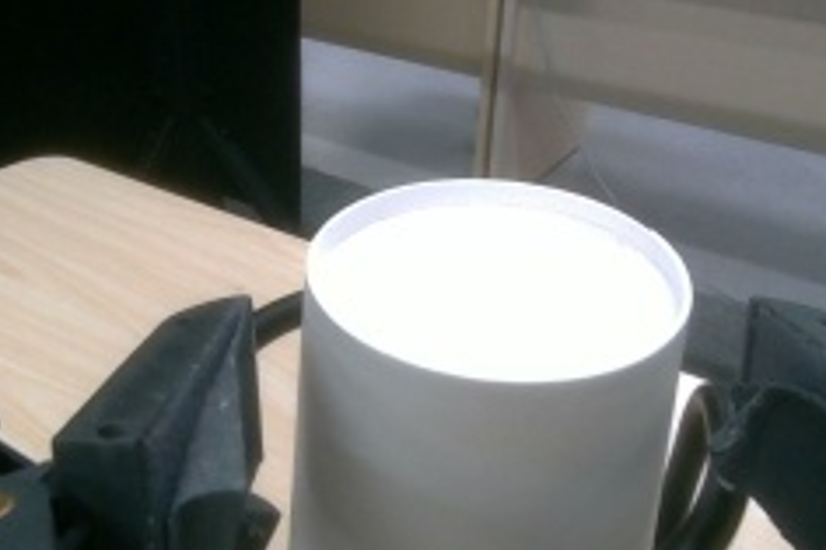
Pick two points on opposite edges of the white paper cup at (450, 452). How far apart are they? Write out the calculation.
Actual size ≈ 5.0 cm
Endpoints: (299, 439), (659, 470)
Size in the image = √((659 - 299)² + (470 - 439)²) = 361 px
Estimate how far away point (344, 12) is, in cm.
187.1
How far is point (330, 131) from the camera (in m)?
2.178
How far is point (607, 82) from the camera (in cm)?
156.5
